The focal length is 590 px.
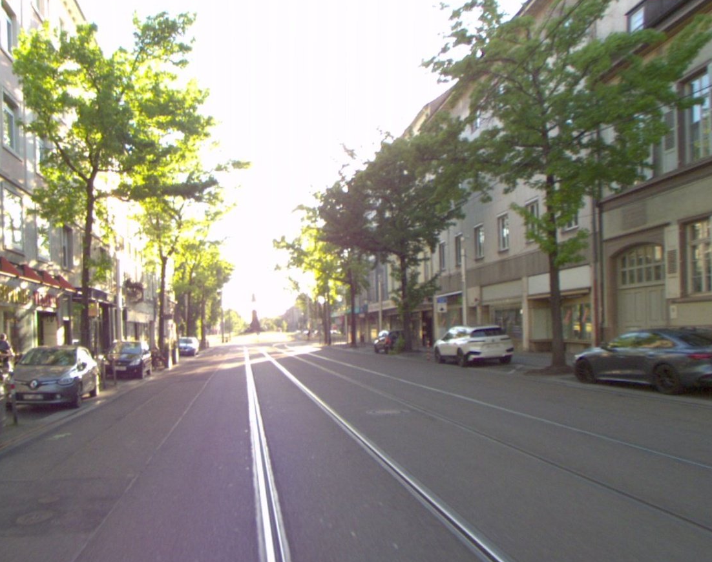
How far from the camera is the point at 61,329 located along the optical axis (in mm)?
26097

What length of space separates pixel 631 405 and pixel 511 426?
14.4 feet

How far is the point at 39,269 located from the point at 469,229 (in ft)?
83.9

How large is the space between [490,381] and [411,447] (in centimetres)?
1109

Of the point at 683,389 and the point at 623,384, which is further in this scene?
the point at 623,384

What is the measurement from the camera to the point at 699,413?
12.4 metres

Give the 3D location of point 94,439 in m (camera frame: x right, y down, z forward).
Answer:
(-4.43, 2.66, 9.06)

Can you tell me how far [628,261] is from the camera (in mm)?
24784

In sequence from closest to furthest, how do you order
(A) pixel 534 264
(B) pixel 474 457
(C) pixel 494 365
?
(B) pixel 474 457
(C) pixel 494 365
(A) pixel 534 264

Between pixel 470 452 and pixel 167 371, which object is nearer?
pixel 470 452

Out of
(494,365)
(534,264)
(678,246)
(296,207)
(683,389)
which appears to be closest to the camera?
(683,389)

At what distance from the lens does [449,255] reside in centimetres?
4235

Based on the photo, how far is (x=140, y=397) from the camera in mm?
15369

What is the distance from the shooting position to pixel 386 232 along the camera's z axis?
119ft

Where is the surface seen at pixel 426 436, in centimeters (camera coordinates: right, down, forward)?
(98, 240, 921)

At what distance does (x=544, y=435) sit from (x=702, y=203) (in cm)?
1439

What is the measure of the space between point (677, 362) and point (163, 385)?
14.0m

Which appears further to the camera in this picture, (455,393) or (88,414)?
(455,393)

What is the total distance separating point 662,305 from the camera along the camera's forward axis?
75.2 feet

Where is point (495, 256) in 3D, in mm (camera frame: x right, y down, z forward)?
(7210, -1157, 35135)

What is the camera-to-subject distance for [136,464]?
7192mm

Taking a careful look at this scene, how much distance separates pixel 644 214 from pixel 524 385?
9.31 metres

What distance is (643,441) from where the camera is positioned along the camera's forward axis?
356 inches
